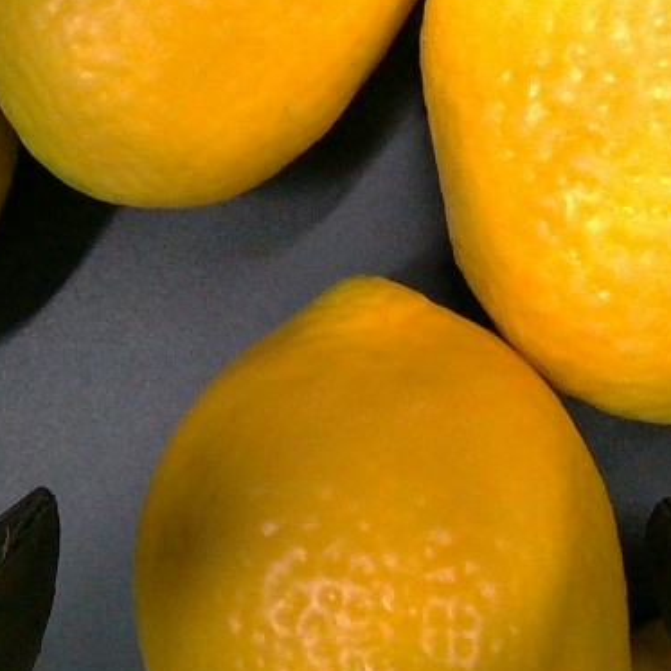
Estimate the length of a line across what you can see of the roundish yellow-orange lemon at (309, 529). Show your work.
Physical size ~ 6.0 cm
Opposite edges: (139, 529), (616, 529)
Apparent size = 616 - 139 = 477 px
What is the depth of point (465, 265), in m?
0.098
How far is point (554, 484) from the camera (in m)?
0.079
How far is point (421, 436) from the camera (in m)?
0.075
